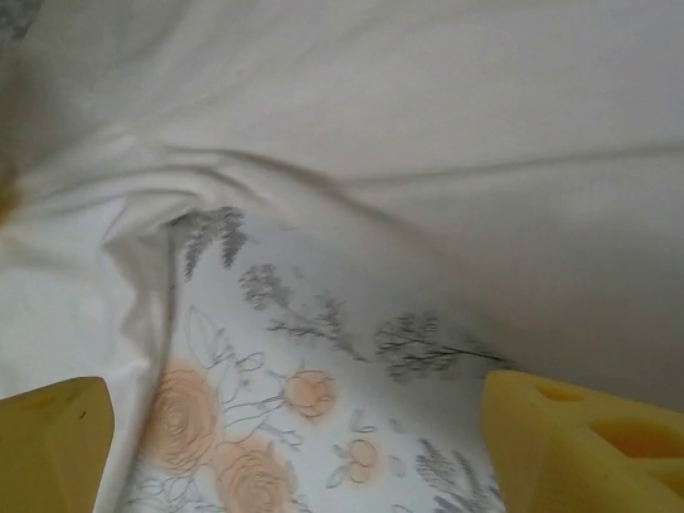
How far must I push the gripper forward so the fingertips line up with the white cloth located at (447, 91)? -> 11.7 centimeters.
In the wrist cam view, is the white cloth located at (447, 91) up or down from where the gripper points, and by how much? -> 3.4 centimeters up.
sideways offset the white cloth located at (447, 91) vs gripper -> 5.9 centimeters to the right.
